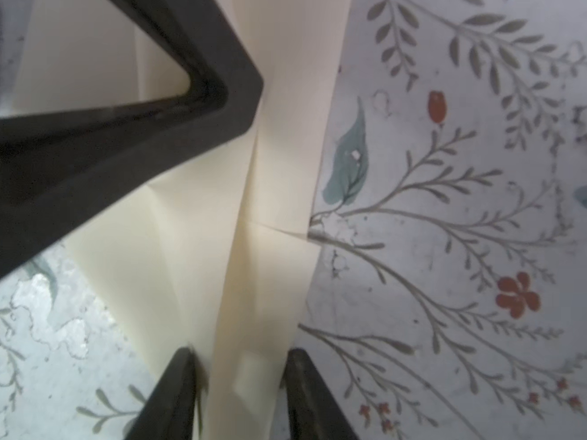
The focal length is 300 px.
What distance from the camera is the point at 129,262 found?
0.09 metres

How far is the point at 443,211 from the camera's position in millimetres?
106

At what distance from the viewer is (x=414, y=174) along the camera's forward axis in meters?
0.10

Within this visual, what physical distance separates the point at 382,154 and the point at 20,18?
0.12 metres

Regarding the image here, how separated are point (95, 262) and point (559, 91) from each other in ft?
0.52

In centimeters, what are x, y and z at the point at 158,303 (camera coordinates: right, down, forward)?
(-4.4, 2.6, 9.4)

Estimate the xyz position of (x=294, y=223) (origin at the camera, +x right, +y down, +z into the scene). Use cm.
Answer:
(0.0, 0.1, 9.8)

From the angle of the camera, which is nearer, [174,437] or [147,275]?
[174,437]

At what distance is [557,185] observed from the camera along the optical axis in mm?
111

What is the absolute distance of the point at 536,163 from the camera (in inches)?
4.31

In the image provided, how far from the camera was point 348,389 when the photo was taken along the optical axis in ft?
0.35

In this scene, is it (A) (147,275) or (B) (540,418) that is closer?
(A) (147,275)

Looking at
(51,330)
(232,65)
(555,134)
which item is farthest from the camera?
(555,134)

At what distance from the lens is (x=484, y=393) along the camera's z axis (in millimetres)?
114

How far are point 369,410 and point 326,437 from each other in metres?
0.05

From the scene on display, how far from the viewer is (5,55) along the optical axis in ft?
0.26

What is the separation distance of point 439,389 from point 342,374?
32 millimetres

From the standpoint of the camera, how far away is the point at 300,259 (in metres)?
0.10

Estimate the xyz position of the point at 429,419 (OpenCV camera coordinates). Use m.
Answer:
(0.043, 0.061, 0.112)

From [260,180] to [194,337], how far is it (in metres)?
0.05

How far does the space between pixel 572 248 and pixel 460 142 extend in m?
0.05

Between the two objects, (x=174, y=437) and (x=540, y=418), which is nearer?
(x=174, y=437)

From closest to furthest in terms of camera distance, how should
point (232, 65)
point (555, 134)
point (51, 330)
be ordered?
point (232, 65)
point (51, 330)
point (555, 134)
